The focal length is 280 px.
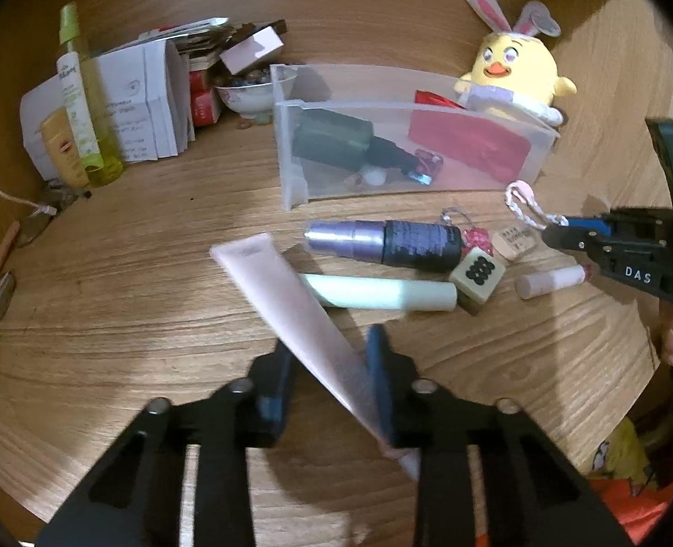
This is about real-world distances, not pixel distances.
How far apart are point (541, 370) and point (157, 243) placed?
25.7 cm

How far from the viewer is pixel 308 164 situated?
17.3cm

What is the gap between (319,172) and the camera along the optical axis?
7.13 inches

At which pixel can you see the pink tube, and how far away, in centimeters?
(297,319), 11.0 centimeters

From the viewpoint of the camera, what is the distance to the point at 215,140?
0.894ft

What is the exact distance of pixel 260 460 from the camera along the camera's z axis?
0.310ft

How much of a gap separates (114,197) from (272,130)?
0.627 feet

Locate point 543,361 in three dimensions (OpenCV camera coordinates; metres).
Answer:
(0.118, 0.052, 0.124)

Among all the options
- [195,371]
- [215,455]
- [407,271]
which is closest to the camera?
[215,455]

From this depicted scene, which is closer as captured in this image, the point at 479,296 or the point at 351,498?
the point at 351,498

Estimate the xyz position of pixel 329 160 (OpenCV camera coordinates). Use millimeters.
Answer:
(-4, -74, 175)

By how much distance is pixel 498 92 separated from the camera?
274mm

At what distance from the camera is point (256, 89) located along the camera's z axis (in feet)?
0.858

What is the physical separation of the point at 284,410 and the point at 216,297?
0.089 m

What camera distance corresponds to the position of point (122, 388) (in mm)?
104

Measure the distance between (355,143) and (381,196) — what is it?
2.10 inches

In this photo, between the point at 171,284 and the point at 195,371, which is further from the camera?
the point at 171,284

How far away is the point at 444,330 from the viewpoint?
5.45 inches

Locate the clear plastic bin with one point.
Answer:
(407, 149)
